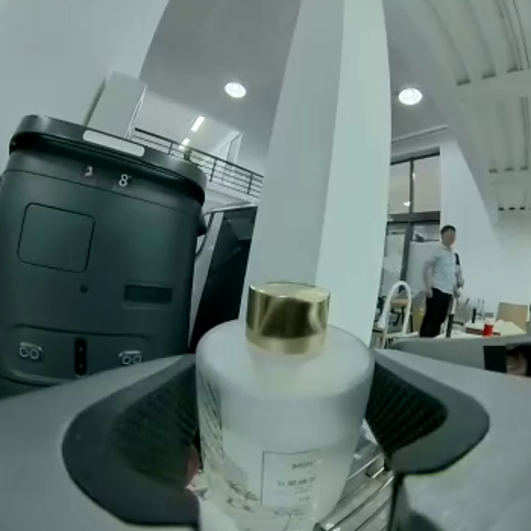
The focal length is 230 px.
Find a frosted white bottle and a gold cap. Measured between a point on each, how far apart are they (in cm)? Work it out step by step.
Frosted white bottle: pixel (284, 408), depth ≈ 5.7 cm
Gold cap: pixel (289, 314), depth ≈ 6.8 cm
Offset across the image ≈ 2.5 cm
Depth offset = 6.8 − 5.7 = 1.1 cm
Distance = √(offset across the image² + depth offset²) = √(2.5² + 1.1²) = 2.7 cm
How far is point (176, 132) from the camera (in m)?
5.17
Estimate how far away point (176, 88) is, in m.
4.47
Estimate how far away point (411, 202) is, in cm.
593.9
